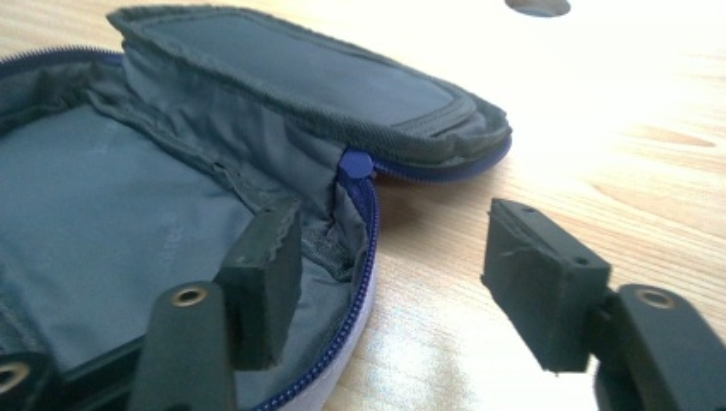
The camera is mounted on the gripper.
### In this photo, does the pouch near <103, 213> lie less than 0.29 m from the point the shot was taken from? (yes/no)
yes

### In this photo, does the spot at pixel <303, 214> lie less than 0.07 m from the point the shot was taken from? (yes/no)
no

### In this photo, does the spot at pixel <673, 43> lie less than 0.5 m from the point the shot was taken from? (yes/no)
yes

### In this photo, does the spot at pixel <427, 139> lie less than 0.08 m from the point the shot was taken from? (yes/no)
no

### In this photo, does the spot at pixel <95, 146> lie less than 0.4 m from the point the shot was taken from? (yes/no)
yes

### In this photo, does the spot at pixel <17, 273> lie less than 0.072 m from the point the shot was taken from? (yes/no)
no

